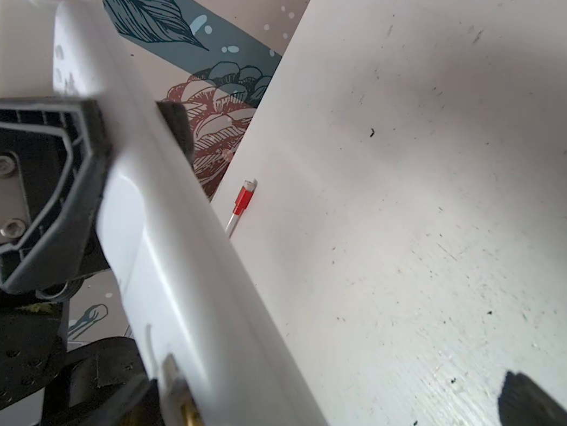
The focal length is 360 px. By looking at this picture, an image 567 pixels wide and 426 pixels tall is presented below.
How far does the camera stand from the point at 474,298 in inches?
8.15

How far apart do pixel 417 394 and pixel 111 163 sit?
0.212 metres

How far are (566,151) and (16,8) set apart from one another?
0.865 feet

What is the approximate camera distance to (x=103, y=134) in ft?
0.350

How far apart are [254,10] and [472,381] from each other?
500mm

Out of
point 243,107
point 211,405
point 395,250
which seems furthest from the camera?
point 243,107

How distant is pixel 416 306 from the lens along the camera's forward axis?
0.238 metres

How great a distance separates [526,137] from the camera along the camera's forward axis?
0.653ft

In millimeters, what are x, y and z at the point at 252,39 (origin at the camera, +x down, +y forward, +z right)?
(-240, 531, -43)

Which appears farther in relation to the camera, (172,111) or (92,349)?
(92,349)

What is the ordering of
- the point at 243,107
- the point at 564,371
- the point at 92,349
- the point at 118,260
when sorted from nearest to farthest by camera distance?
the point at 118,260
the point at 564,371
the point at 92,349
the point at 243,107

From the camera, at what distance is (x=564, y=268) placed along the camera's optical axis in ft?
0.563

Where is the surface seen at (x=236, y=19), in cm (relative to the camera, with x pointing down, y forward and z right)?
(-25.8, 51.1, -6.4)

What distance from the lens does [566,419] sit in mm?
72

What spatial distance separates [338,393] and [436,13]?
0.293 m

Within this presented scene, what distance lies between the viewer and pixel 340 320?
0.956 ft

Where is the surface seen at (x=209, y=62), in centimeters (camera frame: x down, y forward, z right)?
(-20.4, 52.9, -10.3)

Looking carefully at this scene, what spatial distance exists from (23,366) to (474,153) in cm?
30.1

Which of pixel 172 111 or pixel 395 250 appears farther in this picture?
pixel 395 250

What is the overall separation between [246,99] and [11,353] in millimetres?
425

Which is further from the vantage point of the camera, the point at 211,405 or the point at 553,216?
the point at 553,216

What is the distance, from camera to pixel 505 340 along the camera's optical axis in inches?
7.43

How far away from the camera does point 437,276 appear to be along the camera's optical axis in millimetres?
230
